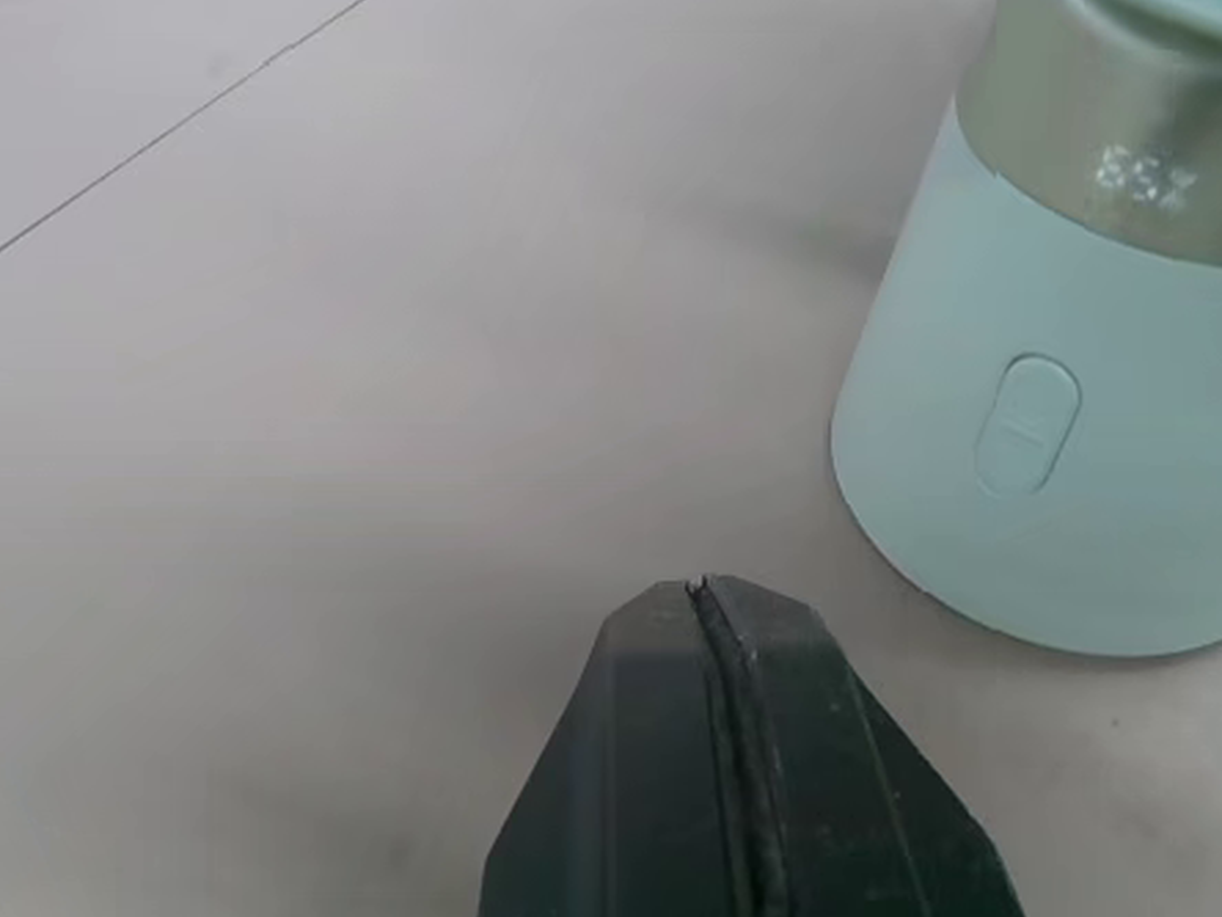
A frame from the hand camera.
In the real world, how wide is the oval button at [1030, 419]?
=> 1.0 cm
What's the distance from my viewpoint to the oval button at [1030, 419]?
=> 13.9 cm
